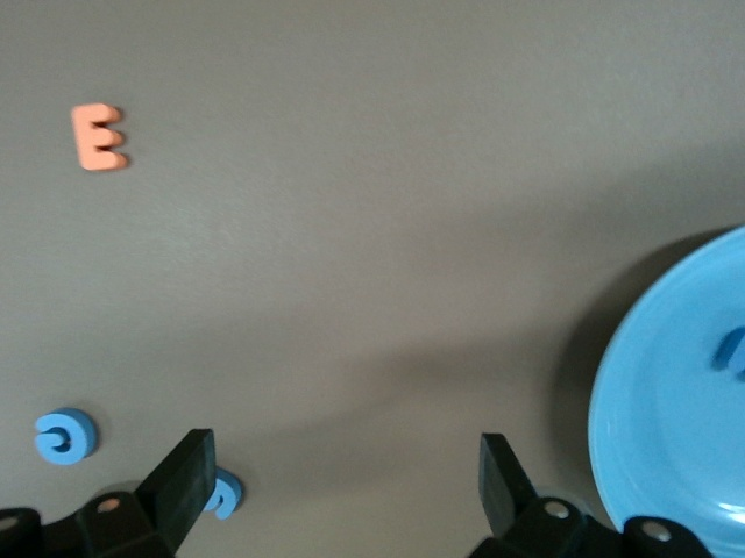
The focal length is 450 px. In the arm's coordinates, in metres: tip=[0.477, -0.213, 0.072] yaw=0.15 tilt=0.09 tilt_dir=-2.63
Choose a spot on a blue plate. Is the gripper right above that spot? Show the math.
Blue plate: pixel (668, 392)
Going straight down, the gripper lands at: (369, 382)
Offset right in the picture ≈ 0.151 m
Offset up in the picture ≈ -0.002 m
Picture right, in the arm's axes = (cos(yaw), sin(yaw)) = (cos(0.15), sin(0.15)) = (0.989, 0.149)
Picture up, in the arm's axes = (-sin(yaw), cos(yaw)) = (-0.149, 0.989)
Move = offset right × picture right + offset up × picture up = 0.151 × (0.989, 0.149) + (-0.002) × (-0.149, 0.989) = (0.150, 0.021) m
New position = tip + move = (0.477, -0.213) + (0.150, 0.021) = (0.627, -0.192) m
Distance to move = √(0.150² + 0.021²) = 0.151 m
Lined up (within 0.02 m)? 0.151 ≥ 0.02, so no
